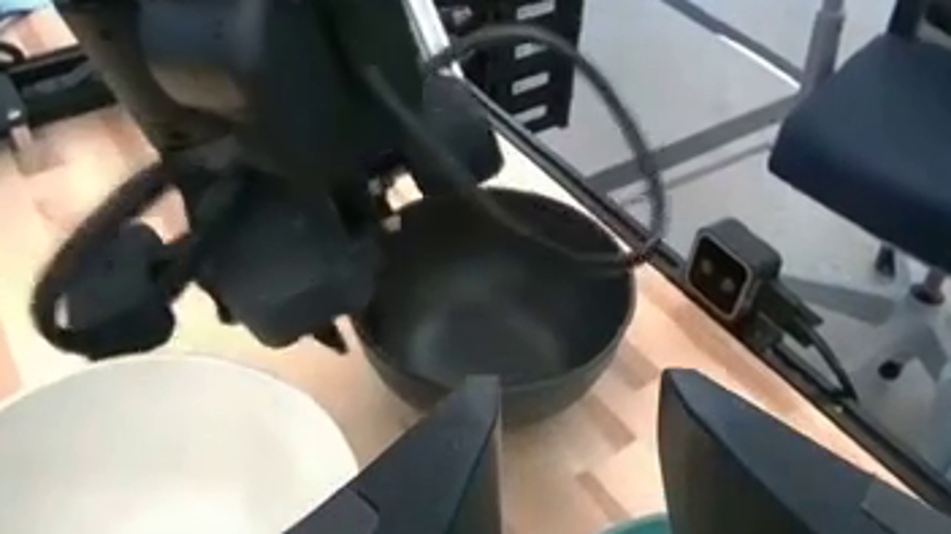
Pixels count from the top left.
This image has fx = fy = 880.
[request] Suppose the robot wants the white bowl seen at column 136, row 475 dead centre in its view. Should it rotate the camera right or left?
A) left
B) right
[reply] A)
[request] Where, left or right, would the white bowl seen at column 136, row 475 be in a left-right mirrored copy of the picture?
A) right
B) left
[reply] A)
